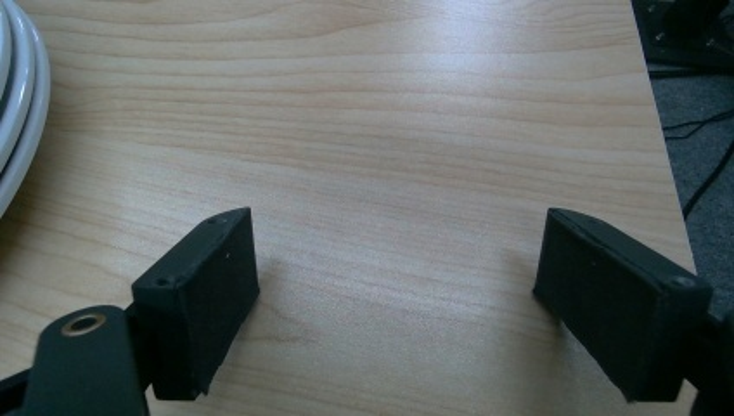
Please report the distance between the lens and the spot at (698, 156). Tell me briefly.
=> The spot at (698, 156) sits about 100.5 centimeters away.
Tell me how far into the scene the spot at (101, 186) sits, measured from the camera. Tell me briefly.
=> 12.0 centimeters or so.
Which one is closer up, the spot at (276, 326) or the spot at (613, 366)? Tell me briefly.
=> the spot at (613, 366)
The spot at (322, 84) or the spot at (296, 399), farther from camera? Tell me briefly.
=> Farther: the spot at (322, 84)
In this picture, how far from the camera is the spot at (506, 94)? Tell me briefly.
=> The depth is 13.9 centimeters.
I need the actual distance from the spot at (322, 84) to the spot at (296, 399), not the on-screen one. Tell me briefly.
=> Straight line: 10.6 centimeters.
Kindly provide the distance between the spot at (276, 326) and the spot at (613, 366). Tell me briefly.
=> I'd say 7.7 centimeters.
